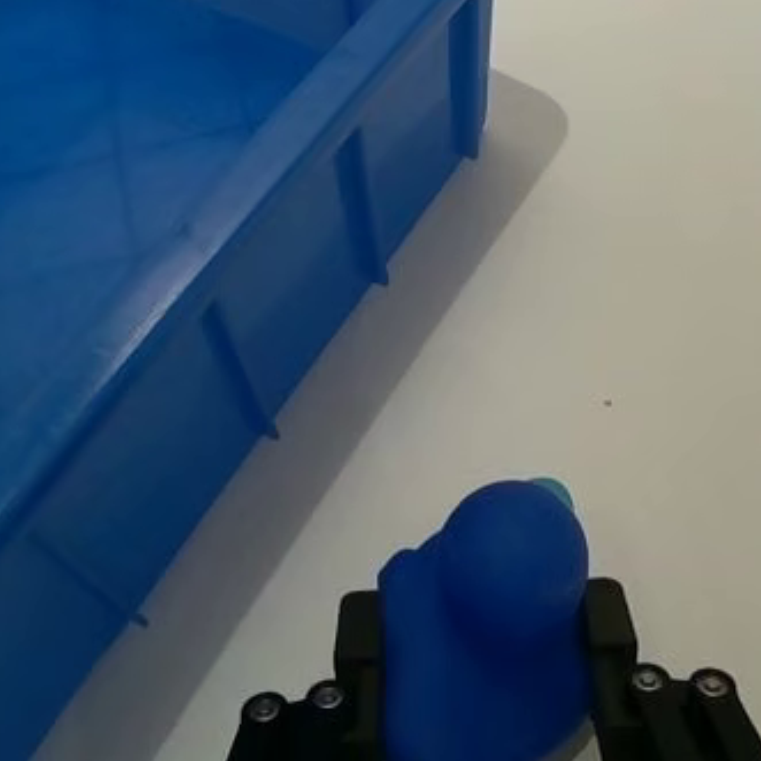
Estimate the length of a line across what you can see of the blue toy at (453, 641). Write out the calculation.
Actual size ≈ 3.6 cm
Endpoints: (385, 643), (581, 639)
Size in the image = sqrt((581 - 385)^2 + (643 - 639)^2) = 196 px
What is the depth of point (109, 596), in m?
0.168
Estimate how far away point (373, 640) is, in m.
0.162
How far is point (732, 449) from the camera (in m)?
0.205
